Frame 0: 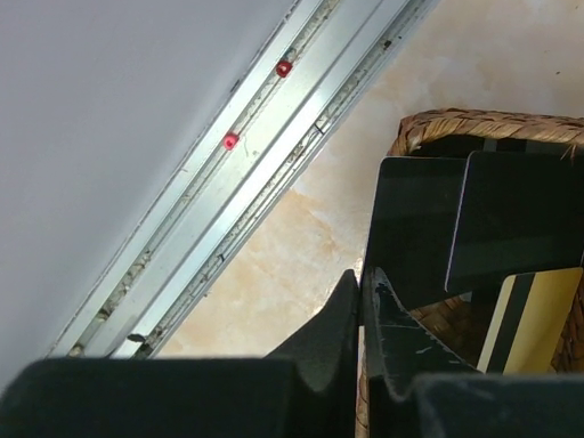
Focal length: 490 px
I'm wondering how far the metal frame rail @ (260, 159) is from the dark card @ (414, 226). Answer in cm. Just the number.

14.0

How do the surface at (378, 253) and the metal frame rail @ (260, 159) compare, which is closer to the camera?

surface at (378, 253)

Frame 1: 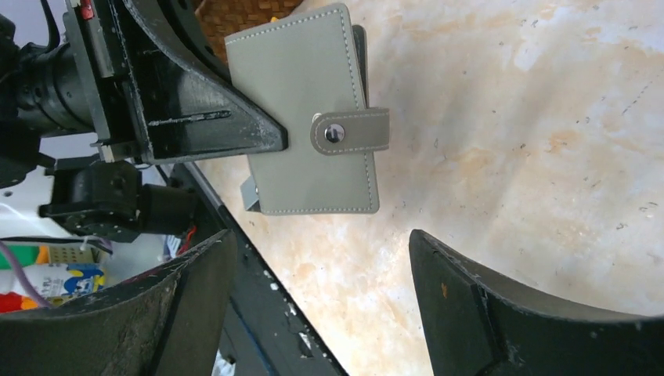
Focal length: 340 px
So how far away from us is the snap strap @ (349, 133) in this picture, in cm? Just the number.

16.4

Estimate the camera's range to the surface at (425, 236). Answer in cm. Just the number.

13.2

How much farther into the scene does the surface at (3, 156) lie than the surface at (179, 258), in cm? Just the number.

12.4

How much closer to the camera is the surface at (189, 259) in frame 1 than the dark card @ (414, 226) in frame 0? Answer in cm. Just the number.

6.5

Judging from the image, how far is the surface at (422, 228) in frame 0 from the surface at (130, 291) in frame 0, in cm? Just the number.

23.2

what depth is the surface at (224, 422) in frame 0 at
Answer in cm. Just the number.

3.2

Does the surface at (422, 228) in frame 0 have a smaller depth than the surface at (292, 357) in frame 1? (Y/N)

Y

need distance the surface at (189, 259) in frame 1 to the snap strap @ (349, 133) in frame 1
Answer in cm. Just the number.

9.3

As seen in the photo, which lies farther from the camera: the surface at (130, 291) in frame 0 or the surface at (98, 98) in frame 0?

surface at (130, 291) in frame 0

